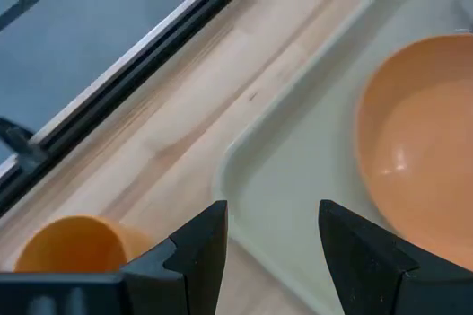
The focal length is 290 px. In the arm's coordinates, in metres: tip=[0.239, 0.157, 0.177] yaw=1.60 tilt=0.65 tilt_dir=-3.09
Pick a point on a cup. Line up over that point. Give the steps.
Cup: at (72, 245)
Going straight down, the gripper lands at: (266, 240)
Error right in the picture ≈ -0.153 m
Error up in the picture ≈ -0.007 m
Picture right, in the arm's axes = (cos(yaw), sin(yaw)) = (cos(1.60), sin(1.60)) = (-0.029, 1.000)
Picture up, in the arm's axes = (-sin(yaw), cos(yaw)) = (-1.000, -0.029)
Move = error right × picture right + error up × picture up = -0.153 × (-0.029, 1.000) + (-0.007) × (-1.000, -0.029) = (0.011, -0.153) m
Goal = tip + move = (0.239, 0.157) + (0.011, -0.153) = (0.250, 0.004) m
Length of the move = √(0.011² + (-0.153)²) = 0.153 m
Lined up before moving (within 0.02 m)? 0.153 ≥ 0.02, so no
